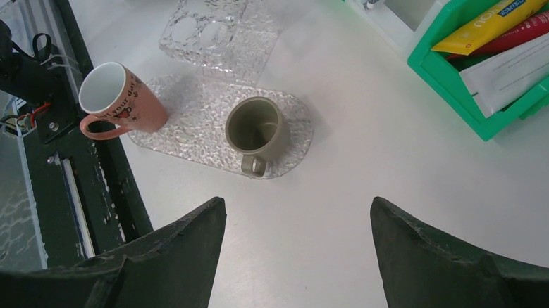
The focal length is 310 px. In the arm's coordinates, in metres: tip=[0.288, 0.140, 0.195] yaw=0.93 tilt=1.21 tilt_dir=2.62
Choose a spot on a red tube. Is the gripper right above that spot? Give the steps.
Red tube: pixel (548, 20)
Going straight down, the gripper lands at: (349, 235)
Offset right in the picture ≈ 0.212 m
Offset up in the picture ≈ 0.204 m
Picture right, in the arm's axes = (cos(yaw), sin(yaw)) = (cos(0.93), sin(0.93)) = (0.598, 0.802)
Picture up, in the arm's axes = (-sin(yaw), cos(yaw)) = (-0.802, 0.598)
Move = offset right × picture right + offset up × picture up = 0.212 × (0.598, 0.802) + 0.204 × (-0.802, 0.598) = (-0.037, 0.292) m
Target = tip + move = (0.288, 0.140) + (-0.037, 0.292) = (0.251, 0.432) m
Length of the move = √((-0.037)² + 0.292²) = 0.294 m
Lined up (within 0.02 m)? 0.294 ≥ 0.02, so no
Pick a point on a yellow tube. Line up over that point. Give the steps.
Yellow tube: pixel (476, 31)
Going straight down, the gripper lands at: (349, 235)
Offset right in the picture ≈ 0.137 m
Offset up in the picture ≈ 0.183 m
Picture right, in the arm's axes = (cos(yaw), sin(yaw)) = (cos(0.93), sin(0.93)) = (0.598, 0.802)
Picture up, in the arm's axes = (-sin(yaw), cos(yaw)) = (-0.802, 0.598)
Move = offset right × picture right + offset up × picture up = 0.137 × (0.598, 0.802) + 0.183 × (-0.802, 0.598) = (-0.065, 0.219) m
Target = tip + move = (0.288, 0.140) + (-0.065, 0.219) = (0.223, 0.359) m
Length of the move = √((-0.065)² + 0.219²) = 0.228 m
Lined up already (within 0.02 m)? 0.228 ≥ 0.02, so no
